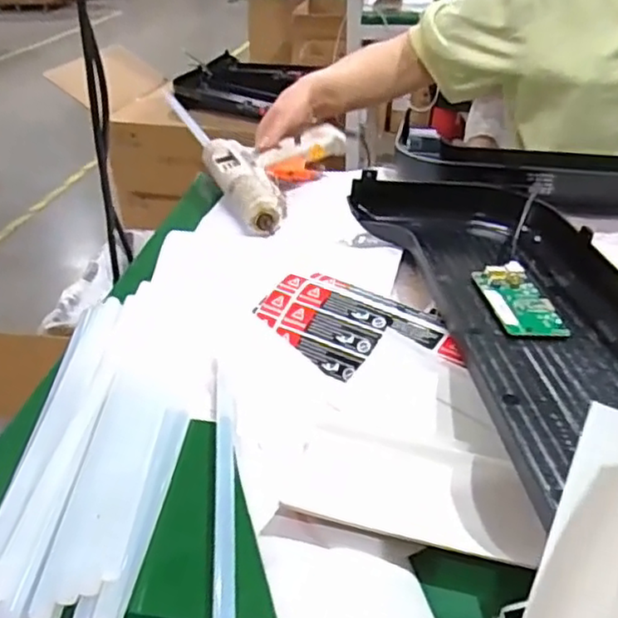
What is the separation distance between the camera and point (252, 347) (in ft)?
1.675

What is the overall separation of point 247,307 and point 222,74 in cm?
194.6

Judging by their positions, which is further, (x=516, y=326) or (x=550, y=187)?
(x=550, y=187)

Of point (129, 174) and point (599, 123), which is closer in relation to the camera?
point (599, 123)

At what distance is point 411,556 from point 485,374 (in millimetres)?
127

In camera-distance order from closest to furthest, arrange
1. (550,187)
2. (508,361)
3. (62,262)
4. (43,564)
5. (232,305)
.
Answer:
(43,564), (508,361), (232,305), (550,187), (62,262)

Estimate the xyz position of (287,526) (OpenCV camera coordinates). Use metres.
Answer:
(-0.012, 0.125, 0.379)

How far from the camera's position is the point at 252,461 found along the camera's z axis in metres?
0.419

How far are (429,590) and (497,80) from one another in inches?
30.24

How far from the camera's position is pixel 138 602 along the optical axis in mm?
369

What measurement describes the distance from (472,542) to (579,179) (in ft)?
1.428

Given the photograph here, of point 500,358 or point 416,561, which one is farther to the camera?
point 500,358

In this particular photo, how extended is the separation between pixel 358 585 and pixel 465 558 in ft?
0.200

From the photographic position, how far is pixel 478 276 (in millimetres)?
554

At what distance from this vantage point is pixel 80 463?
402mm

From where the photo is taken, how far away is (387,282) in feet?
1.900

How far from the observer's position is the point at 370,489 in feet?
1.315

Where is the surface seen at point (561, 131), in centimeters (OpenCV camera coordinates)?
(35.2, -24.7, 91.7)

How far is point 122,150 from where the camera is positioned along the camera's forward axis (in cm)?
211.1

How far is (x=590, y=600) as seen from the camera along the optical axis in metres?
0.224

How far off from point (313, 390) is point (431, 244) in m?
0.209

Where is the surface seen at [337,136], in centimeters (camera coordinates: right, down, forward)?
(3.5, -20.8, 79.6)

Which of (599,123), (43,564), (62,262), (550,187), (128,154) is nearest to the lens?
(43,564)
